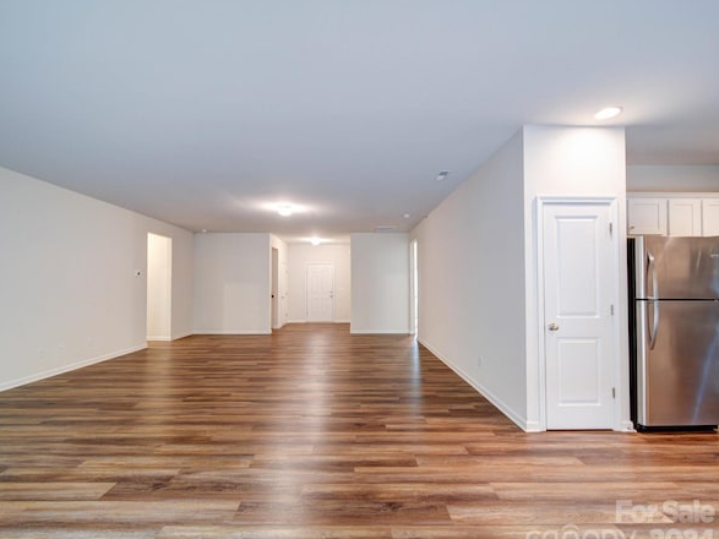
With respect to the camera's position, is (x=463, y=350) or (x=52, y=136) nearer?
(x=52, y=136)

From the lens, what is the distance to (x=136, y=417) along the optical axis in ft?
11.9

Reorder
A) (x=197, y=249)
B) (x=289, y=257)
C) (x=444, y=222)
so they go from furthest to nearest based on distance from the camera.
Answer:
(x=289, y=257) → (x=197, y=249) → (x=444, y=222)

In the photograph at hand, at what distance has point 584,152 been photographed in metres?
3.46

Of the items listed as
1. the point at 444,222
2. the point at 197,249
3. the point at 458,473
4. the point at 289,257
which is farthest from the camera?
the point at 289,257

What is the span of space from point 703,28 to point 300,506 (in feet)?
11.3

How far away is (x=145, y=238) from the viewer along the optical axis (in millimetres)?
7498

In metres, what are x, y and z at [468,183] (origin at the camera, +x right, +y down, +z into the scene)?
(1.42, -1.12, 5.04)

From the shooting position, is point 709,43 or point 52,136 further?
point 52,136

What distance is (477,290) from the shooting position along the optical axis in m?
4.66

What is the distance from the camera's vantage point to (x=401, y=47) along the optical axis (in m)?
2.23

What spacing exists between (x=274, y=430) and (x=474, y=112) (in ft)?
10.4

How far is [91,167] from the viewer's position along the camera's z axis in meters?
4.42

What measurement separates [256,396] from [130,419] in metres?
1.27

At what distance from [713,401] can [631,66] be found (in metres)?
2.88

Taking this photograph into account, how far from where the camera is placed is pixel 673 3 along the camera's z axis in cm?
193

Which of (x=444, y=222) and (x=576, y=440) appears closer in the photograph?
(x=576, y=440)

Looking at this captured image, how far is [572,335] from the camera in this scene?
338cm

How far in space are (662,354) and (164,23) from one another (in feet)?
14.2

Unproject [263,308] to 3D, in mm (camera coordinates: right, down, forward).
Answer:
(-2494, 1009, 9842)

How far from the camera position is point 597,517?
2104mm

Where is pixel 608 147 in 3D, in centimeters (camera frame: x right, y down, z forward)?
(220, -108, 346)

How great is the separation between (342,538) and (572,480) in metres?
1.59
